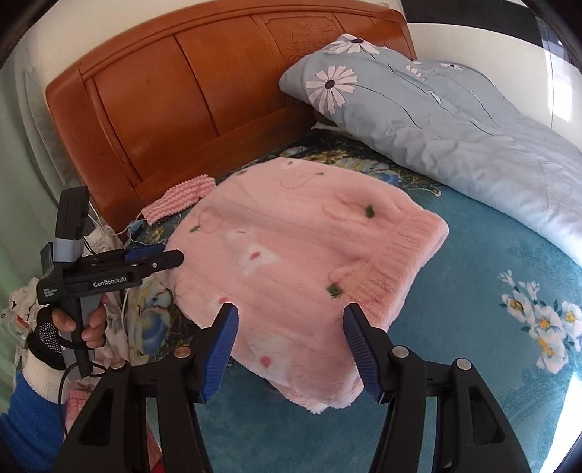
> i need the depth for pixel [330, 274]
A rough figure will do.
roughly 14 cm
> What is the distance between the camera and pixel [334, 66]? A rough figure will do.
roughly 49 cm
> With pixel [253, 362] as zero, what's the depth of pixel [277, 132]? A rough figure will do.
roughly 59 cm
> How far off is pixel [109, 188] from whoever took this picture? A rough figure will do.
roughly 48 cm
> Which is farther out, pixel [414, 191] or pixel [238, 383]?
pixel [414, 191]
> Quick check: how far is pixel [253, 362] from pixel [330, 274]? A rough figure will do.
roughly 7 cm
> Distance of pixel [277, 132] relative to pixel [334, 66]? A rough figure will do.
roughly 30 cm
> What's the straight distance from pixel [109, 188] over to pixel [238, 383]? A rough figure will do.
roughly 60 cm
